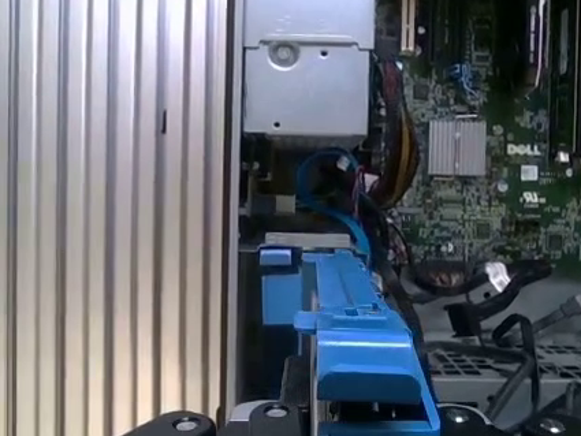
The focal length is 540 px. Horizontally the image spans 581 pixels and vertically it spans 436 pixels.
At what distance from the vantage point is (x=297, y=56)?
0.27m

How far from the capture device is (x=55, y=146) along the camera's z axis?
43.7 centimetres

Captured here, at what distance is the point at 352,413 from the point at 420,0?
1.225 ft

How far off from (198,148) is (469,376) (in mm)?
264

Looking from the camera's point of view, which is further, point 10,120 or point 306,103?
point 10,120

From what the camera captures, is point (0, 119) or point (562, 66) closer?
point (562, 66)

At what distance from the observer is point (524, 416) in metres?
0.34

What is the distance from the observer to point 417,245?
1.367ft

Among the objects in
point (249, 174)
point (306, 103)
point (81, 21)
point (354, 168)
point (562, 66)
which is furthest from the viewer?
point (81, 21)

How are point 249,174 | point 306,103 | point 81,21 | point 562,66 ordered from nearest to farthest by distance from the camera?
1. point 306,103
2. point 249,174
3. point 562,66
4. point 81,21

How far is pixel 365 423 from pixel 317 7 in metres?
0.22

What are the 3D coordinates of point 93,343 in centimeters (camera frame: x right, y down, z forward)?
(-16.1, 10.3, 44.6)

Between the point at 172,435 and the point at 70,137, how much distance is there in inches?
15.06

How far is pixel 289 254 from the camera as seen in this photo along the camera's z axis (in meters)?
0.28

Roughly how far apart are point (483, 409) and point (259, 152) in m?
0.21

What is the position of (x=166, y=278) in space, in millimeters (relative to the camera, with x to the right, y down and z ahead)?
(-101, 49, 444)

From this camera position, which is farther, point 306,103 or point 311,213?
point 311,213

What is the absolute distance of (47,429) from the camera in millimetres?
450

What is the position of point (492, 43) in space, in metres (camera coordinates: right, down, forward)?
(0.155, -0.134, 0.408)

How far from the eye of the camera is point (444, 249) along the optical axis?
16.38 inches

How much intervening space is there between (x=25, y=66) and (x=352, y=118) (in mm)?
302

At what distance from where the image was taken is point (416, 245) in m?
0.42

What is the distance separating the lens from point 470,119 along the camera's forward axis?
16.14 inches
